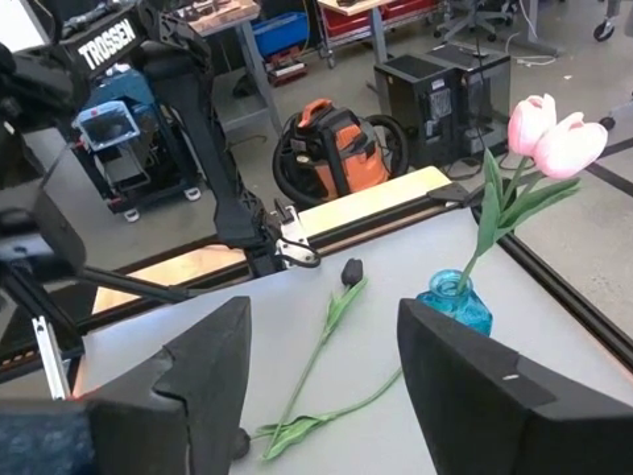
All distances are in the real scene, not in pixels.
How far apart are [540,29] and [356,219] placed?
382.3 centimetres

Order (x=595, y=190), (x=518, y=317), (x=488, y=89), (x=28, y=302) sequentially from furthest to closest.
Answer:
1. (x=488, y=89)
2. (x=595, y=190)
3. (x=28, y=302)
4. (x=518, y=317)

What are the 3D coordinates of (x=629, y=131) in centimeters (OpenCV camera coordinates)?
(159.7, -54.3, 228.3)

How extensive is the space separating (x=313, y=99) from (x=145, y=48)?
3.221 m

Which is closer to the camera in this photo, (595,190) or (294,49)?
(595,190)

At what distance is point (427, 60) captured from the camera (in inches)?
91.40

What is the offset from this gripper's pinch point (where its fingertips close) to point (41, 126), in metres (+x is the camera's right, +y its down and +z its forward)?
(-0.207, -0.102, 0.192)

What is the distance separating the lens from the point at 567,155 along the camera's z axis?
0.316m

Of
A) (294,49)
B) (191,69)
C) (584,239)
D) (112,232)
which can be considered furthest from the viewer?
(294,49)

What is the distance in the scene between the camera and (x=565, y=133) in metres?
0.315

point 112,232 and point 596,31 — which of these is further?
point 596,31

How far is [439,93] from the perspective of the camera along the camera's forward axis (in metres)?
2.183

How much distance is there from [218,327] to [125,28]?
0.443 m

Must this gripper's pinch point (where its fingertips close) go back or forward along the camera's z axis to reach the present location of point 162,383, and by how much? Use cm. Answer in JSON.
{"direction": "back", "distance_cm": 4.9}

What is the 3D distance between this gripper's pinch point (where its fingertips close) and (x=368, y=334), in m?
0.516

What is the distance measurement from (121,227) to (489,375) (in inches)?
116.54

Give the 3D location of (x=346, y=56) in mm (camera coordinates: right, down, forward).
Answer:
(287, -1793, 4257)

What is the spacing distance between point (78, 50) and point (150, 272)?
0.557 m

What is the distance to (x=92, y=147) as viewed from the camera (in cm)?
242.5

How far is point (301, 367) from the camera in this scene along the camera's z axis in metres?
0.588

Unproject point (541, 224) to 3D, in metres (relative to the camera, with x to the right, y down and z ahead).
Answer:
(0.968, -0.054, 1.908)

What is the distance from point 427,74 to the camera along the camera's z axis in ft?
7.089

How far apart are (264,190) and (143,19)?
223.7 cm

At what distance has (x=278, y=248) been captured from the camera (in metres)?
0.729

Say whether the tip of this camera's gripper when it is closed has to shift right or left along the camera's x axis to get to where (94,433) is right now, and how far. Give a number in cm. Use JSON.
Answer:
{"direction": "left", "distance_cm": 2.1}

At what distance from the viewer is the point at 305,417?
524mm

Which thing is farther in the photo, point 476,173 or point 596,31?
point 596,31
